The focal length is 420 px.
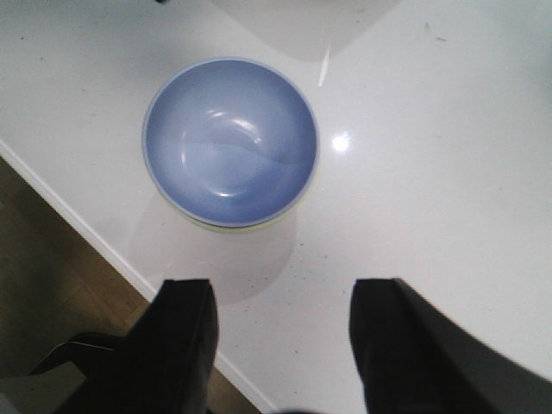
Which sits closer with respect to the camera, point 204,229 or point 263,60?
point 204,229

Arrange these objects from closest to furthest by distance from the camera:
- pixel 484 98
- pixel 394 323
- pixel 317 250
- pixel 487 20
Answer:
pixel 394 323
pixel 317 250
pixel 484 98
pixel 487 20

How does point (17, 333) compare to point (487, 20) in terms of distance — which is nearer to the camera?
point (487, 20)

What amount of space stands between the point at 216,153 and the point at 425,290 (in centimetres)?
21.5

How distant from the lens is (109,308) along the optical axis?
1.160m

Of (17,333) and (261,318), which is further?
(17,333)

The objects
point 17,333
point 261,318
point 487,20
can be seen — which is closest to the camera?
point 261,318

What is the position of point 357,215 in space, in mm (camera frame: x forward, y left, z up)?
(386, -77, -17)

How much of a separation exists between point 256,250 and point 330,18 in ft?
0.929

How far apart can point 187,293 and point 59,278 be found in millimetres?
1244

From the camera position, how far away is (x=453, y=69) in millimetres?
458

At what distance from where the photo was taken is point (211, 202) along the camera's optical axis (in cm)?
36.0

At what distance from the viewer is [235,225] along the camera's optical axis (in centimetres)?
31.3

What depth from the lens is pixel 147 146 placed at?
31.6 cm

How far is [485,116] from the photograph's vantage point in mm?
434

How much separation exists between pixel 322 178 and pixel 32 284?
108.6cm

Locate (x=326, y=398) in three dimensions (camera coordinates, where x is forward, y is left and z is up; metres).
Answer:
(0.325, -0.040, -0.153)

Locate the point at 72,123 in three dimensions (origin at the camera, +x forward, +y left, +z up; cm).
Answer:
(41.3, 19.4, 7.1)

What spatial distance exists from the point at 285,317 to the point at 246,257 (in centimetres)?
6.0

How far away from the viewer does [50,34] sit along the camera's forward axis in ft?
1.492

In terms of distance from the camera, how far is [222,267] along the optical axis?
1.188ft

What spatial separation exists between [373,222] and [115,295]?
98.1 cm

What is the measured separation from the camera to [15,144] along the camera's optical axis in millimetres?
403
